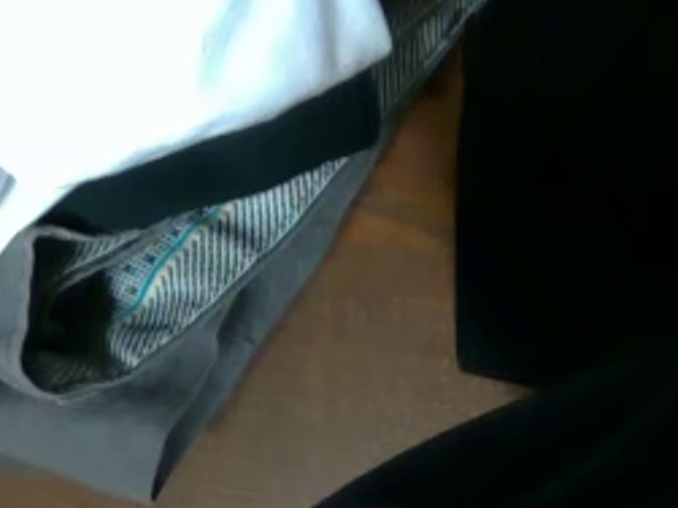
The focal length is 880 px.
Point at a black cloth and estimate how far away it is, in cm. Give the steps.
Position in the image: (252, 158)
Opposite edges: (70, 228), (376, 106)
Apparent size = sqrt((376 - 70)^2 + (228 - 106)^2) = 329 px
Physical size ≈ 7.8 cm
Distance from the camera = focal length * physical size / apparent size = 880 * 7.8 / 329 = 20.9 cm
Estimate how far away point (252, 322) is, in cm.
25.8
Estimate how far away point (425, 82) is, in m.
0.289
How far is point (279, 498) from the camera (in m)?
0.288
